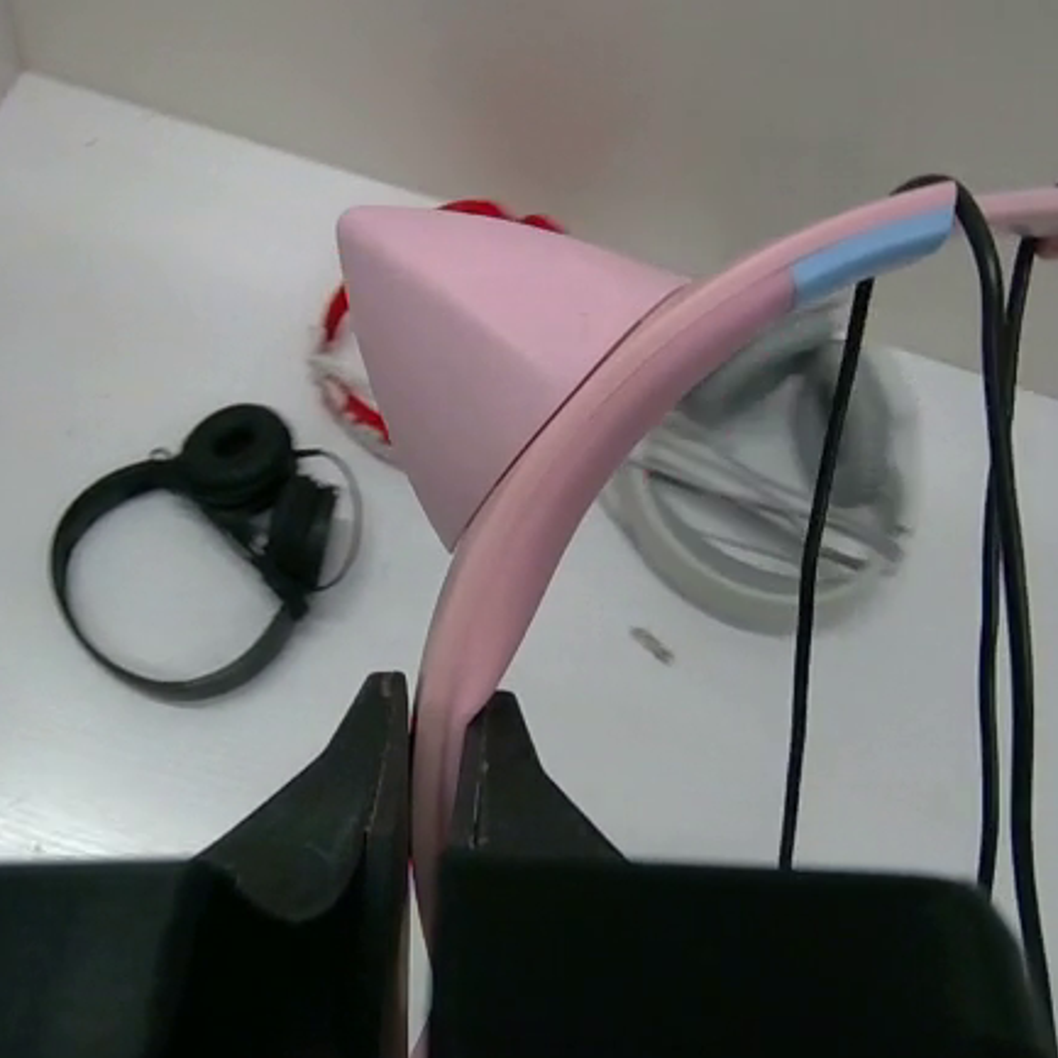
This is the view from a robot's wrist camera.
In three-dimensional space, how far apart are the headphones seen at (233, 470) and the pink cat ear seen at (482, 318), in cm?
44.6 cm.
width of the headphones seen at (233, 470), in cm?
16.7 cm.
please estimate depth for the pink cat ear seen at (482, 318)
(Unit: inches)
4.9 in.
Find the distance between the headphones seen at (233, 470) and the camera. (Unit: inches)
21.5 in.
